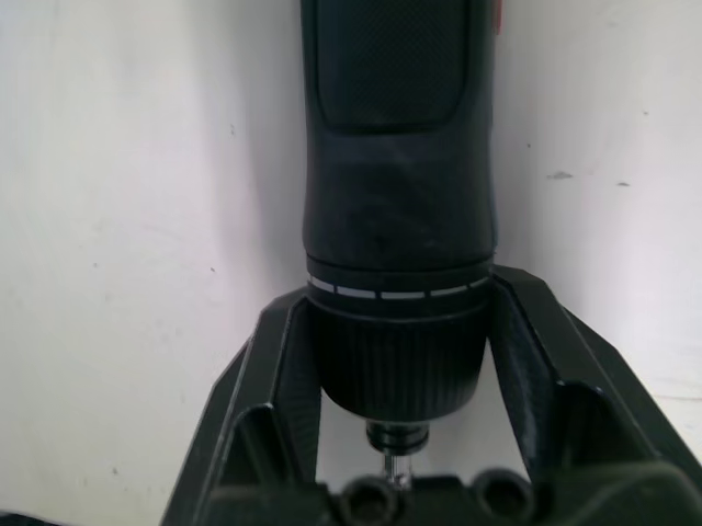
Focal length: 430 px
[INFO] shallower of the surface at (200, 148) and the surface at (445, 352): The surface at (445, 352).
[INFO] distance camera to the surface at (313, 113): 7.6 centimeters.
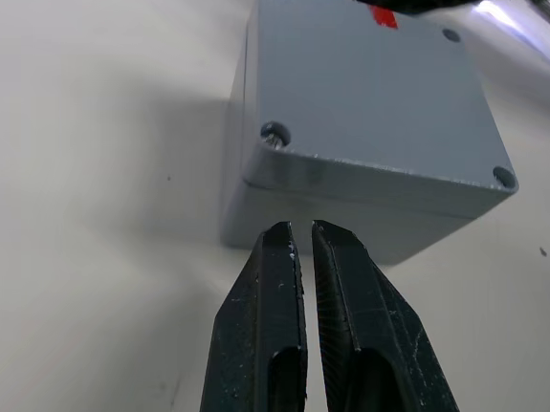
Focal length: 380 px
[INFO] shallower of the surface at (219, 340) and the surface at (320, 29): The surface at (219, 340).
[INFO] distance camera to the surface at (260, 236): 8.6 centimeters.
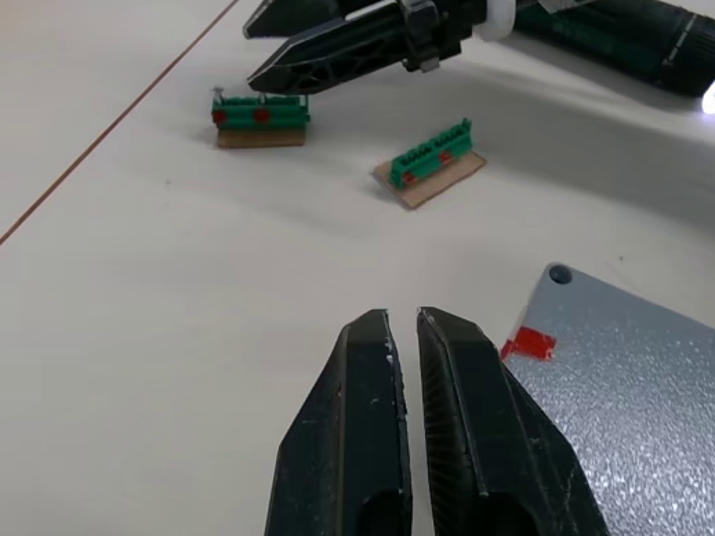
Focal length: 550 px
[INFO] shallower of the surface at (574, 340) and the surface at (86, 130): The surface at (574, 340).
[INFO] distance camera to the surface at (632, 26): 29.8 centimeters.
